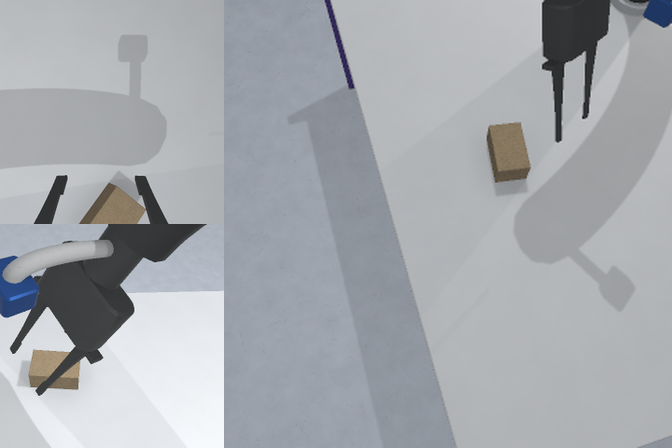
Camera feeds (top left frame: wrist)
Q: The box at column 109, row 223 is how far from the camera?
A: 24.3 centimeters
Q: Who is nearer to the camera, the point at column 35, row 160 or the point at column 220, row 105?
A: the point at column 35, row 160
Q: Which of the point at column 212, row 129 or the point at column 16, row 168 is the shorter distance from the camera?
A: the point at column 16, row 168
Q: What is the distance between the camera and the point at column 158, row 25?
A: 37.0 centimeters
